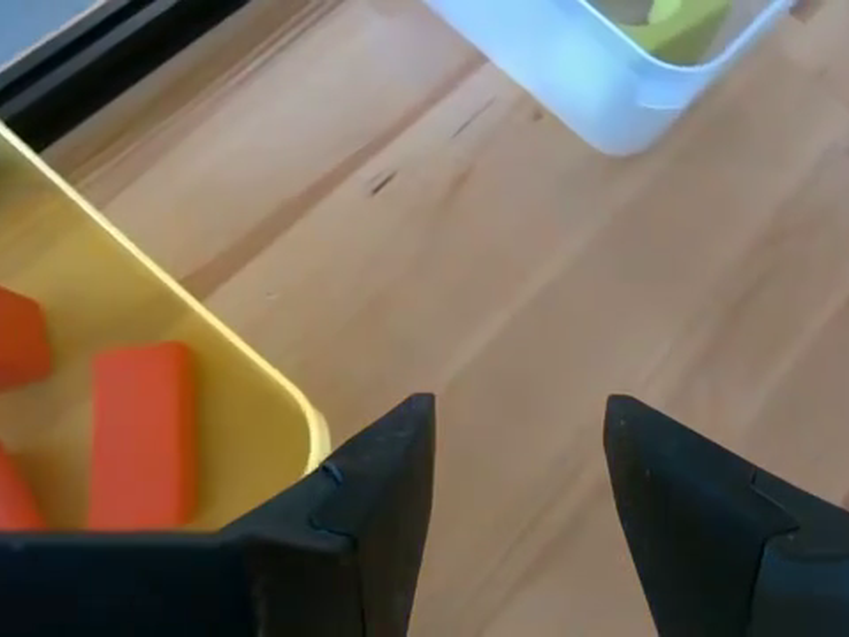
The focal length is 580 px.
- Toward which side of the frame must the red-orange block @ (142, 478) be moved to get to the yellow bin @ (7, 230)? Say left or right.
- left
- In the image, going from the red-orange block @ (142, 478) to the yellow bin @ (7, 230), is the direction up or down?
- up
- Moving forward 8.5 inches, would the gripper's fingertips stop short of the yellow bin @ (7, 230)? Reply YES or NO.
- NO
